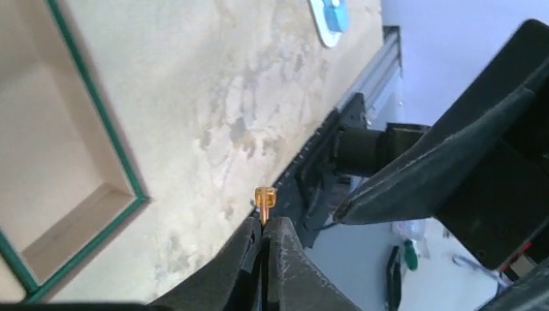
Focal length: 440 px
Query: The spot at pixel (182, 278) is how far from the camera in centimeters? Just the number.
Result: 37.0
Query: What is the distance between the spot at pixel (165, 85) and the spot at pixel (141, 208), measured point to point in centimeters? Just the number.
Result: 11.5
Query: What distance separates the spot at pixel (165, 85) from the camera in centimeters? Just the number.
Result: 32.2
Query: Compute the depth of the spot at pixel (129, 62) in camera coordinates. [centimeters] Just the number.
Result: 29.2
